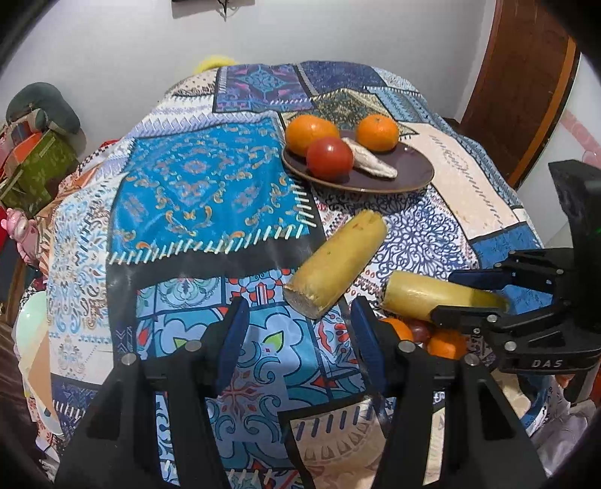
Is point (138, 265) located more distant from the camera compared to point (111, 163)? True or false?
False.
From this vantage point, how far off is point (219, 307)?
About 164 millimeters.
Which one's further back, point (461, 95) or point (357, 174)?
Point (461, 95).
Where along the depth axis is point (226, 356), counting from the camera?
About 77 millimeters.
